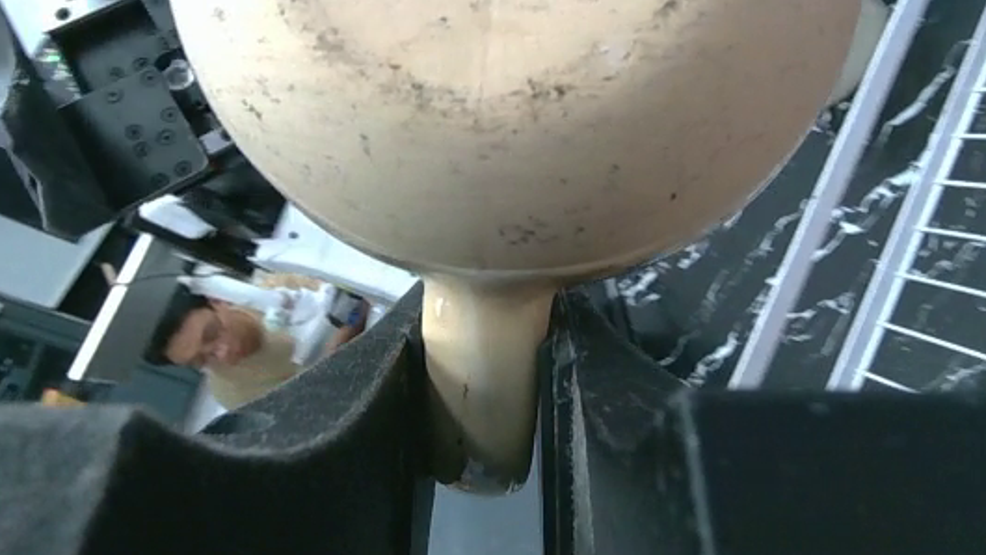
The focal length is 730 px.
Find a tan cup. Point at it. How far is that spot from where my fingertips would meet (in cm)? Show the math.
Where the fingertips would meet: pixel (495, 283), depth ≈ 14.9 cm
Tan cup: pixel (519, 2), depth ≈ 8.9 cm
Ahead = object depth − fingertip depth = 8.9 − 14.9 = -6.0 cm
Right of the fingertips ≈ 0.6 cm
Down from the fingertips ≈ -4.1 cm
Straight-line distance = √(ahead² + right² + down²) = √((-6.0)² + 0.6² + (-4.1)²) = 7.3 cm
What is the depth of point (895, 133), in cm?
47.3
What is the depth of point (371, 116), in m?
0.092
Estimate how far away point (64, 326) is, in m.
3.004
